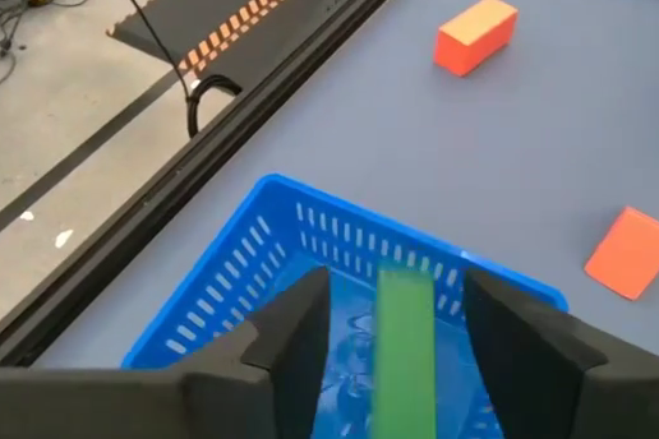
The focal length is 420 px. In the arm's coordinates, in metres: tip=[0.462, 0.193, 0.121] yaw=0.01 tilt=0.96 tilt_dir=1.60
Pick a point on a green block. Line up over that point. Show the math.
Green block: at (404, 349)
Going straight down, the gripper lands at: (390, 376)
Offset right in the picture ≈ 0.007 m
Offset up in the picture ≈ 0.012 m
Picture right, in the arm's axes = (cos(yaw), sin(yaw)) = (cos(0.01), sin(0.01)) = (1.000, 0.010)
Picture up, in the arm's axes = (-sin(yaw), cos(yaw)) = (-0.010, 1.000)
Move = offset right * picture right + offset up * picture up = 0.007 * (1.000, 0.010) + 0.012 * (-0.010, 1.000) = (0.007, 0.012) m
New position = tip + move = (0.462, 0.193) + (0.007, 0.012) = (0.469, 0.205) m
Length of the move = sqrt(0.007^2 + 0.012^2) = 0.014 m
Lined up to begin with (within 0.02 m)? 0.014 < 0.02, so yes
